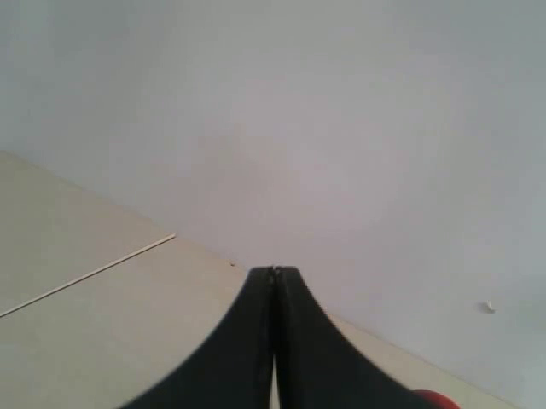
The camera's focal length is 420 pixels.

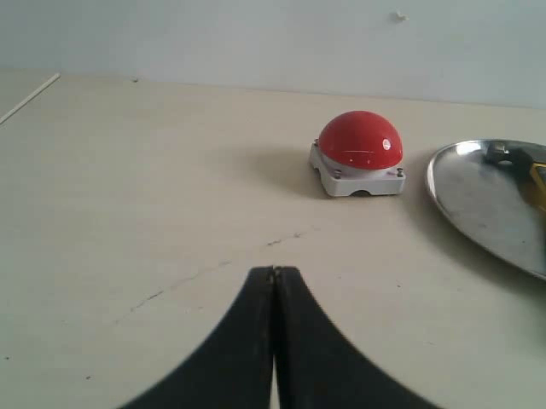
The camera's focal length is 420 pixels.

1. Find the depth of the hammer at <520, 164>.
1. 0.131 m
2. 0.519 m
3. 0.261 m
2.
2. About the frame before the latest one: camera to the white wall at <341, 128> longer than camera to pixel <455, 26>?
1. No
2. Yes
2.
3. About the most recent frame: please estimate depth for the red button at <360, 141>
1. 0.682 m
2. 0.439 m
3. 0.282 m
2.
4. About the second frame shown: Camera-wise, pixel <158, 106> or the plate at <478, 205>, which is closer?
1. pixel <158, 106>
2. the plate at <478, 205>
2.
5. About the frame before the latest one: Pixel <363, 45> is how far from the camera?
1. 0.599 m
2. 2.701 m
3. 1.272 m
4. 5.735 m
1.
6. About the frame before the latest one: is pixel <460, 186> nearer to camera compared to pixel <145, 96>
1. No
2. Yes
2.
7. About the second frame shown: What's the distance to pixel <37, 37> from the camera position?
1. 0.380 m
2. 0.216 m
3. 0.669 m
3.
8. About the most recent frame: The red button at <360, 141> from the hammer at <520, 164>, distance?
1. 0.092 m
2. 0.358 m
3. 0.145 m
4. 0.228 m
4.
